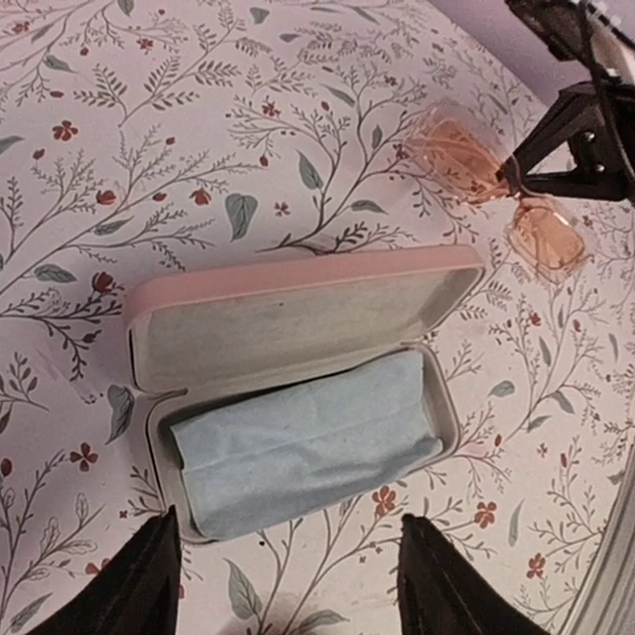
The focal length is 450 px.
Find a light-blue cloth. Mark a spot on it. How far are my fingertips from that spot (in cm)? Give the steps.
Where the fingertips would meet: at (288, 539), depth ~ 9.4 cm
Light-blue cloth: at (274, 457), depth ~ 20.7 cm
Ahead = object depth - fingertip depth = 20.7 - 9.4 = 11.3 cm
Right of the fingertips ~ -0.6 cm
Down from the fingertips ~ 1.8 cm
Total distance = sqrt(ahead**2 + right**2 + down**2) = sqrt(11.3**2 + (-0.6)**2 + 1.8**2) = 11.5 cm
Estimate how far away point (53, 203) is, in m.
0.225
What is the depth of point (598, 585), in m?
0.242
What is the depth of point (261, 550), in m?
0.194
